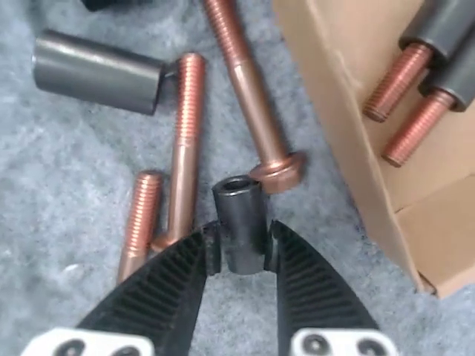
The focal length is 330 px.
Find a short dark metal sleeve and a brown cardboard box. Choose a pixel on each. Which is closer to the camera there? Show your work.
Short dark metal sleeve: at (240, 202), depth ~ 11.4 cm
Brown cardboard box: at (416, 208), depth ~ 14.6 cm
Comparison: 11.4 < 14.6
Answer: short dark metal sleeve
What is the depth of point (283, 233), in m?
0.117
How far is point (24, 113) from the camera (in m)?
0.109
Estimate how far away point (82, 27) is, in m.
0.107
